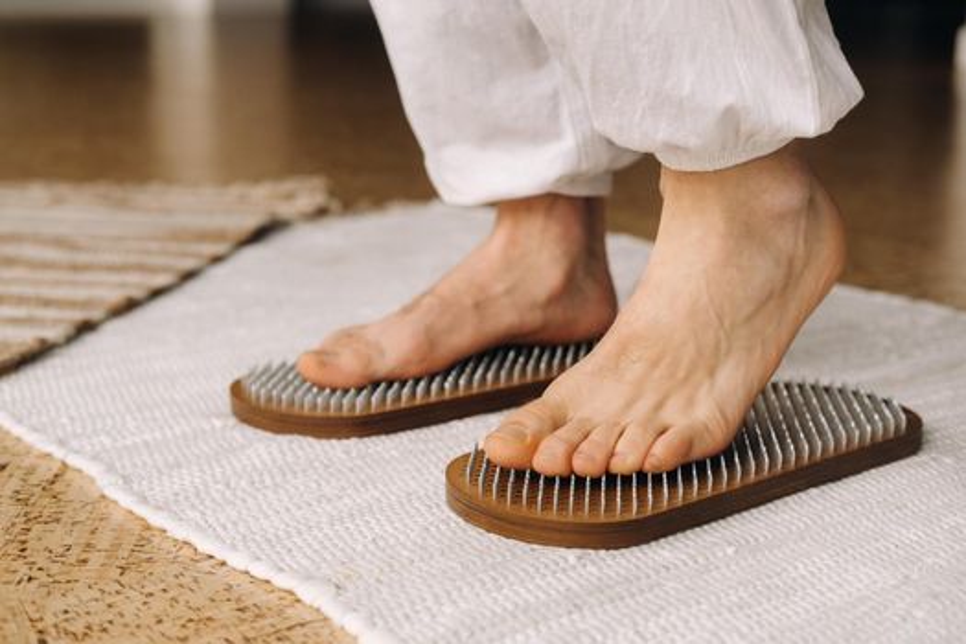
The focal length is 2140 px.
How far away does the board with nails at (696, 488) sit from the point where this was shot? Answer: The depth is 44.5 in.
